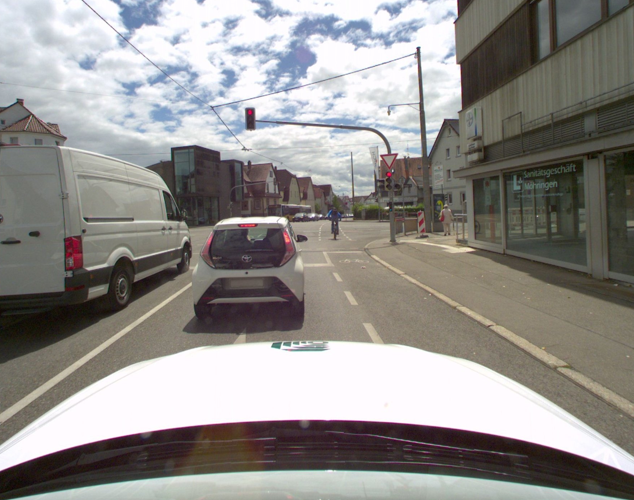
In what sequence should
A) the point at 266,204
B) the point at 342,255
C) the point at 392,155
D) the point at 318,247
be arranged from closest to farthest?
1. the point at 342,255
2. the point at 318,247
3. the point at 392,155
4. the point at 266,204

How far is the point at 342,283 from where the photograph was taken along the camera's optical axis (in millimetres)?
7472

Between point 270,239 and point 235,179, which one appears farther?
point 235,179

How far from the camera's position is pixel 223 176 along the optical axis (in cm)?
4802

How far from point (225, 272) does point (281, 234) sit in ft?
3.25

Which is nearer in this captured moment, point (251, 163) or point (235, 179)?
point (235, 179)

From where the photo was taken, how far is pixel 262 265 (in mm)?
4860

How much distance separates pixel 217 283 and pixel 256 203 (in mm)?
58388

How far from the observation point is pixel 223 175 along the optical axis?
48016mm

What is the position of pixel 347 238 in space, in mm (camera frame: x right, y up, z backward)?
(1708, 658, -19910)

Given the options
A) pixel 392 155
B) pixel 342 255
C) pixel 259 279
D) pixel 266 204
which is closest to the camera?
pixel 259 279

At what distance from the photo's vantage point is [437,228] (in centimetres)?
2465

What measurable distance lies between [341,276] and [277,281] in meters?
3.51

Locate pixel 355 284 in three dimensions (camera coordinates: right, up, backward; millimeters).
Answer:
(801, -693, -7488)

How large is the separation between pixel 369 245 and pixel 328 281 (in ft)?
24.4

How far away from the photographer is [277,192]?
223ft

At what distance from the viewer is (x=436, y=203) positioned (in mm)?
24454

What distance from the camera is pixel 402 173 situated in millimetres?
79600

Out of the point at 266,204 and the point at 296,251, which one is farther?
the point at 266,204

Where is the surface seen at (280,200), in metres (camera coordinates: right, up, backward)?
(-7.94, 10.60, -74.55)

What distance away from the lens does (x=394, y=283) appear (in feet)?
24.7

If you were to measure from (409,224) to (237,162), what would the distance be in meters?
36.3

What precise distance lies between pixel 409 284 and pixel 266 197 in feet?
187
